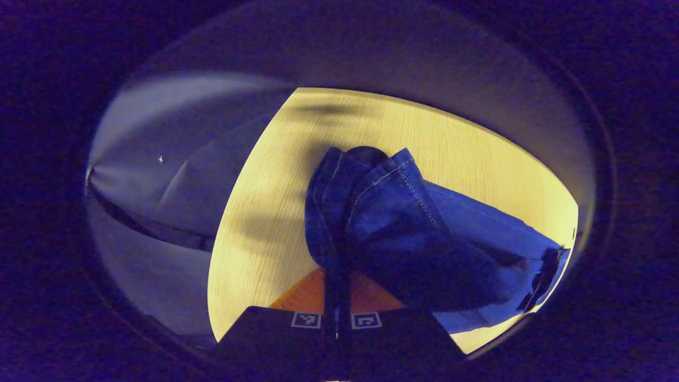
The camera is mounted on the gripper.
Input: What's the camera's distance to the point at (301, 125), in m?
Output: 0.192 m
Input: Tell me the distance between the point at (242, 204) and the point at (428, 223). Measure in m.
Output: 0.198 m
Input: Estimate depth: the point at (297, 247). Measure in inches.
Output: 6.1 in
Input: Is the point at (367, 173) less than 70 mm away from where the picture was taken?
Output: Nope
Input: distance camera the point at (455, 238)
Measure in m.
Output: 0.133 m
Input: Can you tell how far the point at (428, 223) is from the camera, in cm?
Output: 14.3 cm
